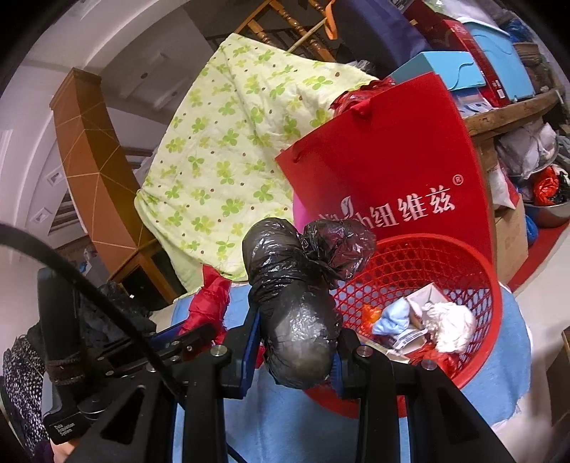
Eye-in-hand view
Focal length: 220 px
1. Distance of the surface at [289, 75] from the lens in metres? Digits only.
0.670
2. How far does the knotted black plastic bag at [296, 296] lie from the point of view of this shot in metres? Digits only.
0.096
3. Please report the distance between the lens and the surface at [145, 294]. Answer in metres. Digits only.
1.139
